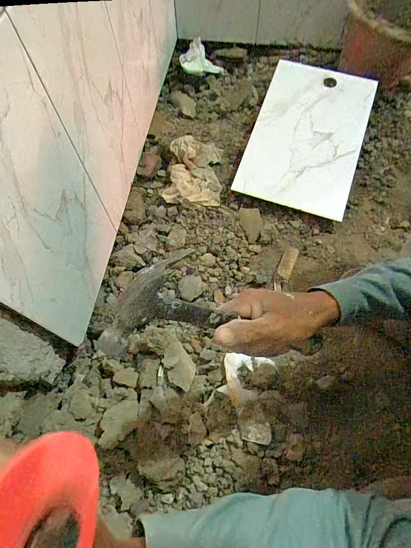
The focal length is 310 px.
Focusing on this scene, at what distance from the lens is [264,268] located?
0.661 meters

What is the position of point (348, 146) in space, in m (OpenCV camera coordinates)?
(0.339, -0.303, 0.738)

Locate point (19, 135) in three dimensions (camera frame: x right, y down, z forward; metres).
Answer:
(-0.209, -0.155, 0.350)

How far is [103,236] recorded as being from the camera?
600 mm

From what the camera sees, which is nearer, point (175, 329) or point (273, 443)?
point (273, 443)

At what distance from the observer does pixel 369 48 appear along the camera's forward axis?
909 mm

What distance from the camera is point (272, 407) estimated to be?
0.515 meters

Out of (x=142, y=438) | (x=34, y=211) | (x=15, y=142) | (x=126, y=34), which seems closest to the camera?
(x=15, y=142)

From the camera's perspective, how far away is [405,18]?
0.742 m

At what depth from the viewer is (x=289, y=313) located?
32.4cm

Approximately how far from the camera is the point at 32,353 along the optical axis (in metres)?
0.442

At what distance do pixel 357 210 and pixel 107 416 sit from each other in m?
0.672

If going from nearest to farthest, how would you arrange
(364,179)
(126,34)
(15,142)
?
(15,142)
(126,34)
(364,179)

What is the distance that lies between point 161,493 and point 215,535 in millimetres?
351

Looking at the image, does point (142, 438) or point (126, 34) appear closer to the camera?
point (142, 438)

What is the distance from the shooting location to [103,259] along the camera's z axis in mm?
611

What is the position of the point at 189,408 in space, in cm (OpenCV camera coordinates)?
(-2.8, 23.3, 53.7)

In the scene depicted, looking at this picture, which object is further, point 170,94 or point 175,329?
point 170,94

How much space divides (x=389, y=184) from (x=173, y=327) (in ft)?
2.050

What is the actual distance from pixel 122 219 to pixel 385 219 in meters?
0.605

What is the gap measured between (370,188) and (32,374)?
0.796 metres

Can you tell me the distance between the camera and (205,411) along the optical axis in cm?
53.5

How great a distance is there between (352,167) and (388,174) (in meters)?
0.087
